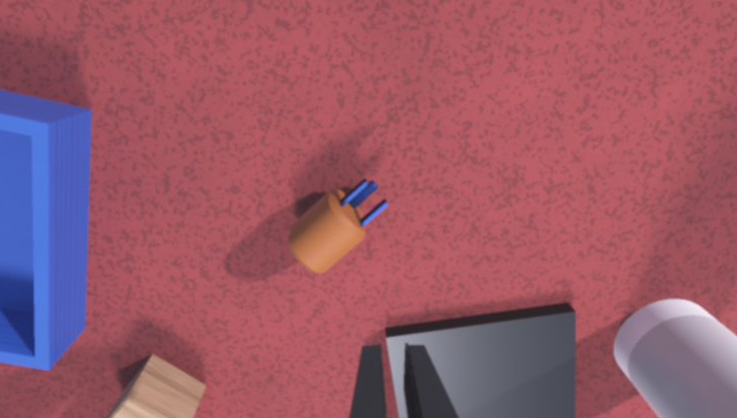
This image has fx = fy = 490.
1. the camera and the block at [152, 411] more than 47 centimetres apart? Return a boolean.
False
2. the depth at point [162, 124]? Spell it out.
Twenty-two centimetres
3. How much distance separates the camera from the plug at [332, 227]? Spell it out.
Twenty centimetres
4. Would you say the tile at [501, 377] lies more than 40 centimetres from where the camera is? Return a boolean.
False
5. camera to point [606, 78] distance pls
Spell it out.
Twenty-two centimetres
